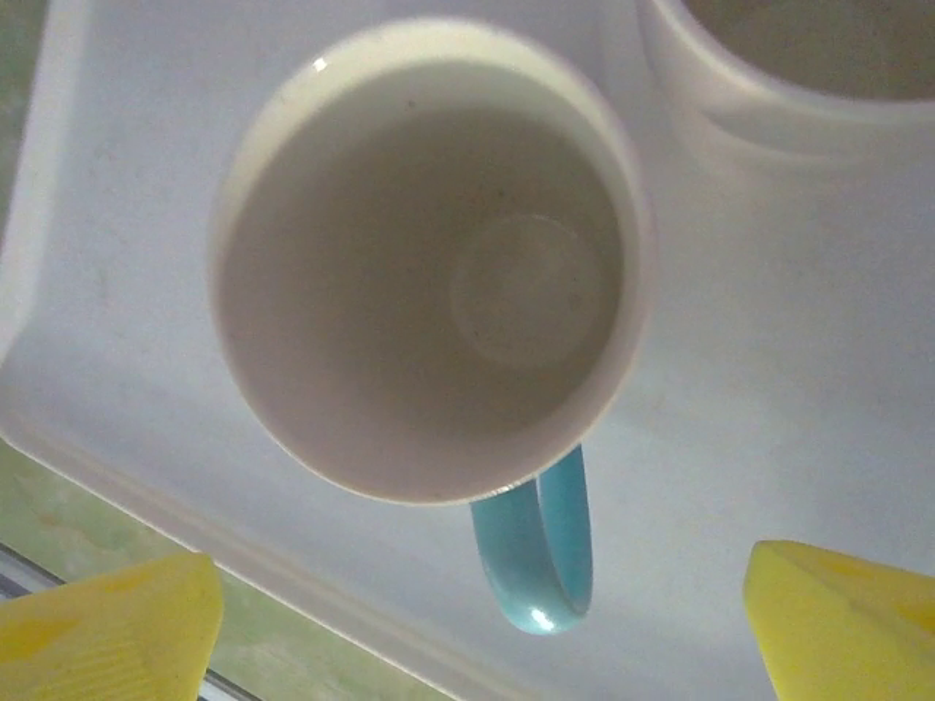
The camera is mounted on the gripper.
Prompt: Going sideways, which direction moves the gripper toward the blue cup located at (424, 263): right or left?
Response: Left.

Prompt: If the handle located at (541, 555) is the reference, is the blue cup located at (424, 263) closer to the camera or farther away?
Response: Farther.

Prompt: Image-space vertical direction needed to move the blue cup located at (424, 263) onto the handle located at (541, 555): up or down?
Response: Down.

